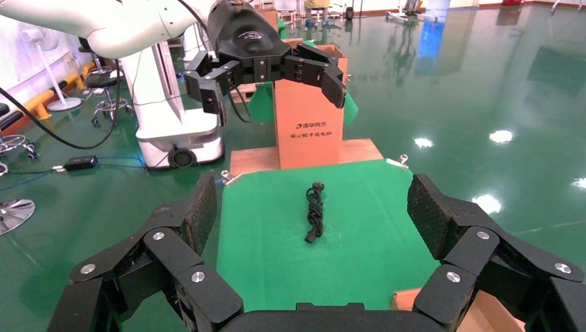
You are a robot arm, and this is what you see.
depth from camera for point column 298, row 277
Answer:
About 64.4 centimetres
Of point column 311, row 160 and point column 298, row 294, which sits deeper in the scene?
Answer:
Point column 311, row 160
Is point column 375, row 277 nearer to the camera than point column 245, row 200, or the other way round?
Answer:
Point column 375, row 277
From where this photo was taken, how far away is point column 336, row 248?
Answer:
About 70.8 centimetres
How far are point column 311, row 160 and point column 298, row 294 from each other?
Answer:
About 92.3 centimetres
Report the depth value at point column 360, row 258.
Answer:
About 68.4 centimetres
